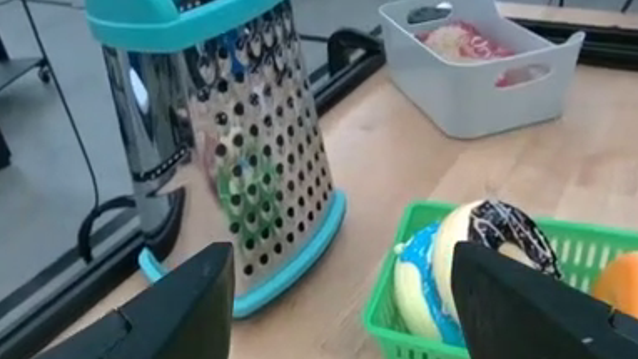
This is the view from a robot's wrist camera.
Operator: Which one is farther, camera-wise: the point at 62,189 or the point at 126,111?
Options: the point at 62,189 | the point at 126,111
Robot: the point at 62,189
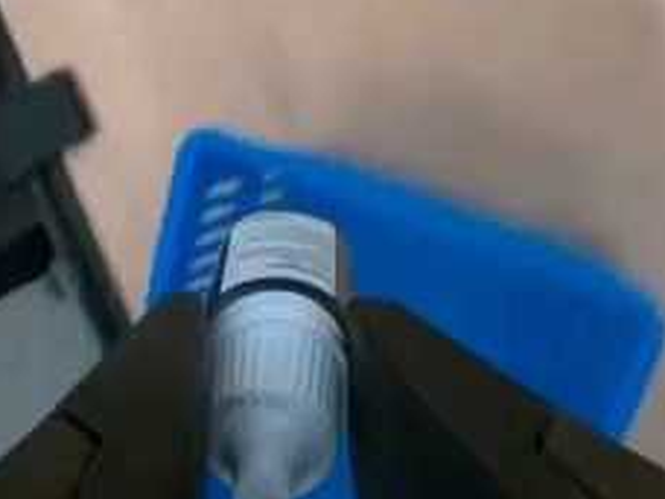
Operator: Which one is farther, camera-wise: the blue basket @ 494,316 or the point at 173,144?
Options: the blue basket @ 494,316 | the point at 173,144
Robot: the point at 173,144
